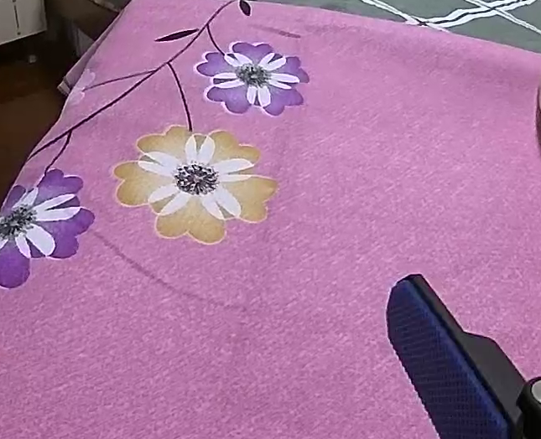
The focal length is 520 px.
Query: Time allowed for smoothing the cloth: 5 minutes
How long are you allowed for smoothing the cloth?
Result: I am allowed 5 minutes for smoothing the cloth.
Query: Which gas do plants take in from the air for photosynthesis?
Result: Carbon dioxide
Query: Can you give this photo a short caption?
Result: Pink fabric with a floral print
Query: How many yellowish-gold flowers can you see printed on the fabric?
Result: Just one
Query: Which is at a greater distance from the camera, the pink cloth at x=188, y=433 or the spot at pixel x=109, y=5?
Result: The spot at pixel x=109, y=5
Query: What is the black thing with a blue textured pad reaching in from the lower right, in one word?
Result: Gripper
